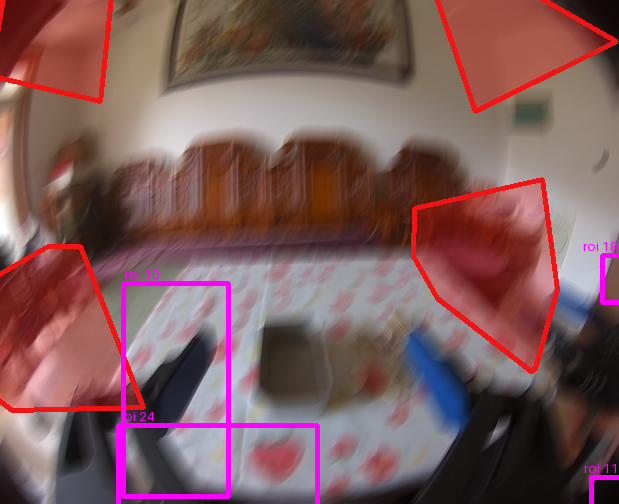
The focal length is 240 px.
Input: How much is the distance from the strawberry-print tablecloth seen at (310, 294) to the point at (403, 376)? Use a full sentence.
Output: The 3D distance between the strawberry-print tablecloth seen at (310, 294) and the point at (403, 376) comes to 36.5 cm.
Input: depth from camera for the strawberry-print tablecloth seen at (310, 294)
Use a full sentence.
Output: The strawberry-print tablecloth seen at (310, 294) sits 69.9 cm from the camera.
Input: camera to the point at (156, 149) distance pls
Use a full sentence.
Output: The point at (156, 149) is at a depth of 135.3 cm.
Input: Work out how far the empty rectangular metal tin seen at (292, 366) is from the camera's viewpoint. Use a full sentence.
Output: Relative to the camera, the empty rectangular metal tin seen at (292, 366) sits at a depth of 45.3 cm.
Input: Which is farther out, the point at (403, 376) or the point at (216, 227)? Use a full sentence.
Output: Of the point at (403, 376) and the point at (216, 227), the one with the larger depth is the point at (216, 227).
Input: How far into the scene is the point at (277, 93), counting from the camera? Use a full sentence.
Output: From where the picture was taken, the point at (277, 93) is about 128.9 cm away.
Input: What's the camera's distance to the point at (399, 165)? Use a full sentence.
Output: The point at (399, 165) appears at a camera distance of 148.1 cm.
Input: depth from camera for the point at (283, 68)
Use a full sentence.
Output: The z-distance from the camera to the point at (283, 68) is 119.3 cm.
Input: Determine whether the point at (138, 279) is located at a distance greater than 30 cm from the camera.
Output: Yes
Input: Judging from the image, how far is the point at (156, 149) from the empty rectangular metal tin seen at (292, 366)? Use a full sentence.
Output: The estimated distance from the empty rectangular metal tin seen at (292, 366) to the point at (156, 149) is 177.3 cm.
